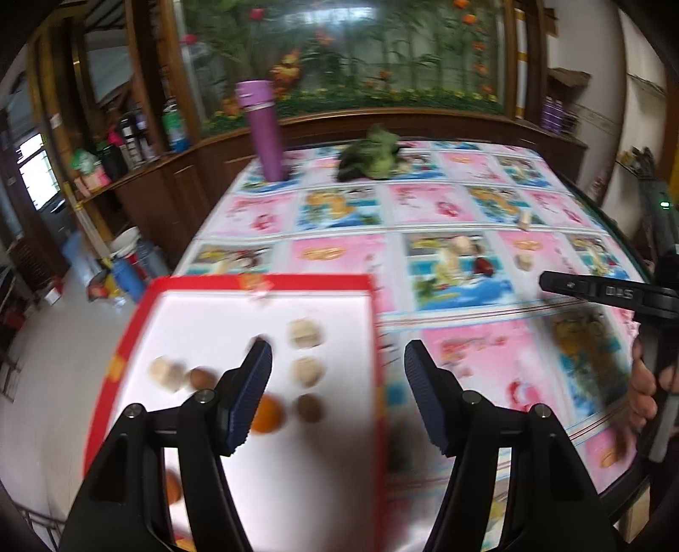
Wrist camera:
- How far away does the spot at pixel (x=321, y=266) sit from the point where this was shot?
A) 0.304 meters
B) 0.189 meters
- A)
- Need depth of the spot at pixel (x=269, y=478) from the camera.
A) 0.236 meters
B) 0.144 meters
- B)
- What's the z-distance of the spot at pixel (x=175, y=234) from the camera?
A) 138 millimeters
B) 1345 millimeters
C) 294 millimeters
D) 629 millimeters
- B)
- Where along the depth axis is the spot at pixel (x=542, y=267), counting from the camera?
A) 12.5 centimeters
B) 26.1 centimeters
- B)
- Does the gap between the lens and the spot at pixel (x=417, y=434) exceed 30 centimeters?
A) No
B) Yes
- A)
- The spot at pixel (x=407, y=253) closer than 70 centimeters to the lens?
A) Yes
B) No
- A)
